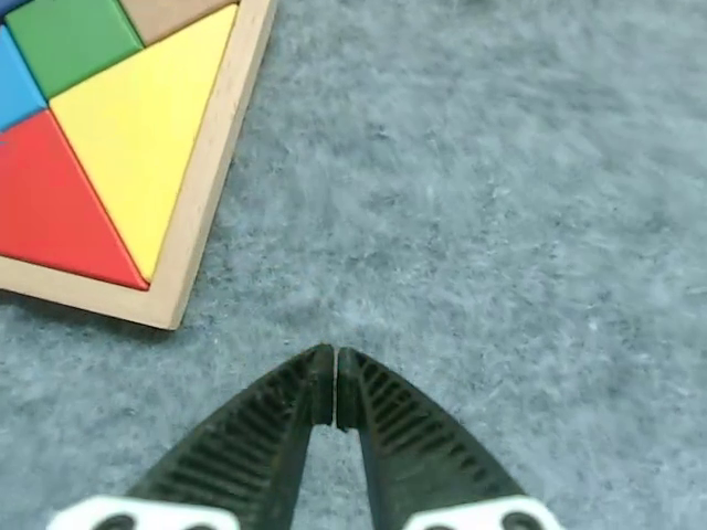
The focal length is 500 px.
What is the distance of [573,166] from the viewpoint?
0.165 m

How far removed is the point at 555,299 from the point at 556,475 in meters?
0.053

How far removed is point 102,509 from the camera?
72 millimetres

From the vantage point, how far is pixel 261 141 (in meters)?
0.166

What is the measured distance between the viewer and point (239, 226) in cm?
16.2

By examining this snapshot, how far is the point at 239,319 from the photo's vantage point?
15.8 centimetres

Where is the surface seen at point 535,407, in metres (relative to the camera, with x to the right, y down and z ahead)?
(0.052, 0.044, 0.154)

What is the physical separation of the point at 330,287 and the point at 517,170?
0.072 meters

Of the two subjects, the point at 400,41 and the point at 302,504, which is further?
the point at 400,41

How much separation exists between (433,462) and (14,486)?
0.138 m

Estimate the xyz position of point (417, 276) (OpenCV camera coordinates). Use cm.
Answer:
(1.6, 0.4, 16.0)

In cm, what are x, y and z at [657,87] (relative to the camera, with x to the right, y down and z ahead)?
(9.8, -6.0, 16.8)

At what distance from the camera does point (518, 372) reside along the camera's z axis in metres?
0.155

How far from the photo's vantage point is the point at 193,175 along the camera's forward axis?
0.513 feet

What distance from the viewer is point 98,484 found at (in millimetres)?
150

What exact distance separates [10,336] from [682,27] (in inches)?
9.64

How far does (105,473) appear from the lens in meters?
0.151

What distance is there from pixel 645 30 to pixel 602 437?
13.7cm

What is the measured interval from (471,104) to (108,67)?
0.391ft
